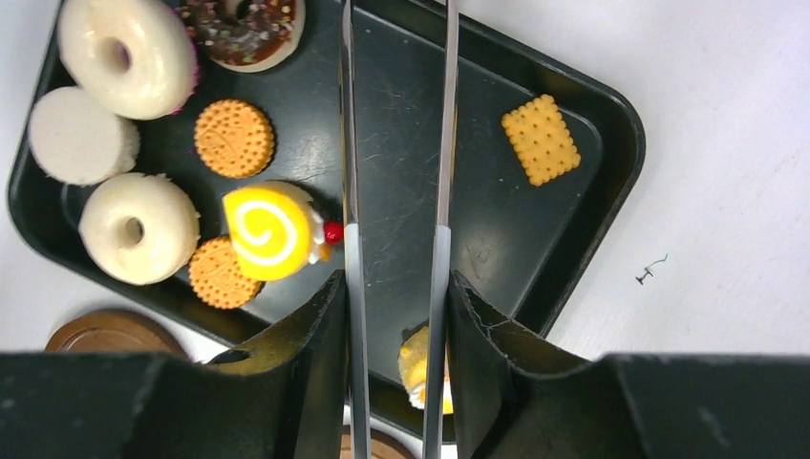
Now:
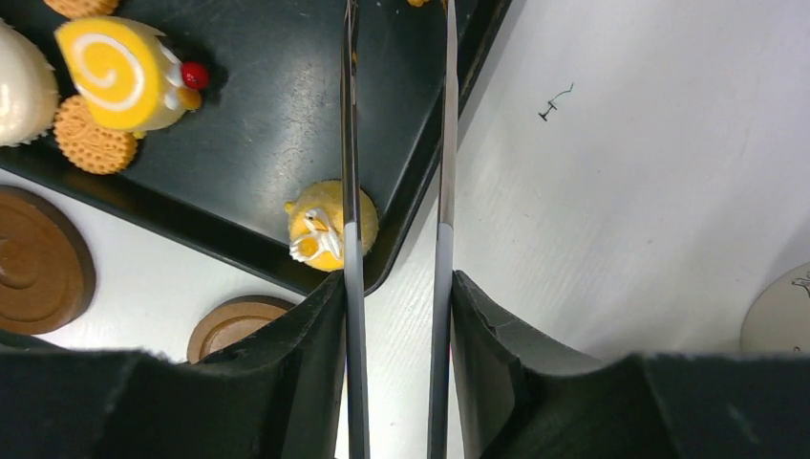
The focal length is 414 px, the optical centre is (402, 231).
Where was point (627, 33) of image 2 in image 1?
[716, 217]
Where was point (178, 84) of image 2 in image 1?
[320, 242]
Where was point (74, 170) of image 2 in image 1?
[196, 303]
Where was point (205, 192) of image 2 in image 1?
hidden
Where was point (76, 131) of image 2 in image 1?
[210, 270]
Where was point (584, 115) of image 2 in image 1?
[676, 281]
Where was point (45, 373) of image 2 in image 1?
on the gripper
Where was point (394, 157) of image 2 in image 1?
[502, 308]
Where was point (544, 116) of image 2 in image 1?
[641, 280]
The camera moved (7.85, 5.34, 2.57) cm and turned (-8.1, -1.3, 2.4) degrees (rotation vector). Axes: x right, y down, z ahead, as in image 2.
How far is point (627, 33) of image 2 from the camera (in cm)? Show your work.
Match in image 1: (716, 217)
Lens distortion: small
Without the rotation = (716, 217) rotated by (8.1, 1.3, -2.4) degrees = (735, 143)
Parallax in y = 143 − 33 = 110 px
Pixels from centre = 143 − 231 = -88 px
Depth = (focal length × move down − pixels from centre × move ahead) / parallax = (414 × 5.34 − (-88) × 2.57) / 110 = (2210.76 − (-226.16)) / 110 = 2436.92 / 110 = 22.2 cm
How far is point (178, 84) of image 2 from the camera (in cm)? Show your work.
Match in image 1: (320, 242)
Lens distortion: small
Without the rotation = (320, 242) rotated by (8.1, 1.3, -2.4) degrees = (329, 187)
Parallax in x = 329 − 178 = 151 px
Pixels from centre = 329 − 402 = -73 px
Depth = (focal length × move right − pixels from centre × move ahead) / parallax = (414 × 7.85 − (-73) × 2.57) / 151 = (3249.9 − (-187.61)) / 151 = 3437.51 / 151 = 22.8 cm
